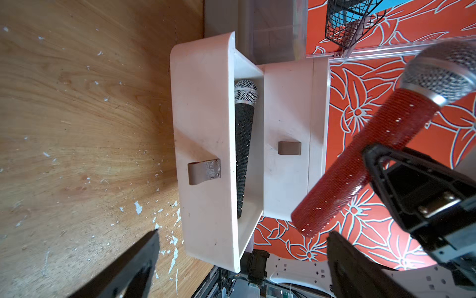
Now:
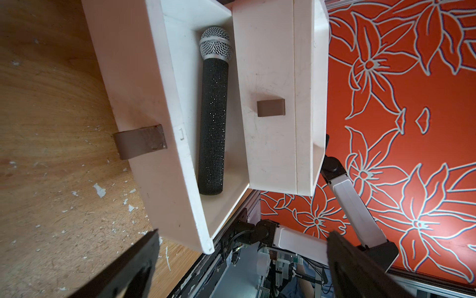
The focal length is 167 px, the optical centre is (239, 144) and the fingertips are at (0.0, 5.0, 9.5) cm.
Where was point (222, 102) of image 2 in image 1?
[248, 138]
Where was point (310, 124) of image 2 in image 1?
[320, 165]
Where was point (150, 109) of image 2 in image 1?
[213, 147]
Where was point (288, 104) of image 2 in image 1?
[304, 146]
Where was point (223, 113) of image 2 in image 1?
[247, 148]
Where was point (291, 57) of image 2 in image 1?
[308, 111]
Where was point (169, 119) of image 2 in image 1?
[228, 156]
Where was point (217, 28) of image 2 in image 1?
[249, 81]
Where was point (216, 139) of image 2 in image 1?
[241, 170]
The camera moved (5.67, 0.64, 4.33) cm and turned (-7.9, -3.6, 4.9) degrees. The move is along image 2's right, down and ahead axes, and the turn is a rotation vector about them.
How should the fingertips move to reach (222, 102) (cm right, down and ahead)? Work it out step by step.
Same point in image 1: (248, 138)
Lens distortion: small
With the camera's turn undone = (248, 138) rotated by (7.9, 3.6, -4.9) degrees = (257, 113)
Disparity in x = 257 - 222 = 35 px
Pixels from centre = 257 - 239 = 18 px
Depth = (focal length * move right - pixels from centre * move ahead) / disparity = (167 * 5.67 - 18 * 4.33) / 35 = (946.89 - 77.94) / 35 = 868.95 / 35 = 24.8 cm
Right of the camera ≈ -2.5 cm
Down from the camera ≈ -5.8 cm
Offset = (right, down, depth) - fingertips = (-2.5, -5.8, 24.8) - (0.0, 5.0, 9.5) = (-2.5, -10.8, 15.3) cm
Would closing now pinch that exact spot? no
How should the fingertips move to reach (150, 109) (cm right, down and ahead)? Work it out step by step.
Same point in image 1: (213, 147)
Lens distortion: small
With the camera's turn undone = (213, 147) rotated by (7.9, 3.6, -4.9) degrees = (223, 126)
Disparity in x = 223 - 150 = 73 px
Pixels from centre = 223 - 239 = -16 px
Depth = (focal length * move right - pixels from centre * move ahead) / disparity = (167 * 5.67 - (-16) * 4.33) / 73 = (946.89 - (-69.28)) / 73 = 1016.17 / 73 = 13.9 cm
Right of the camera ≈ -7.4 cm
Down from the camera ≈ -2.7 cm
Offset = (right, down, depth) - fingertips = (-7.4, -2.7, 13.9) - (0.0, 5.0, 9.5) = (-7.4, -7.7, 4.4) cm
Would closing now pinch that exact spot? no
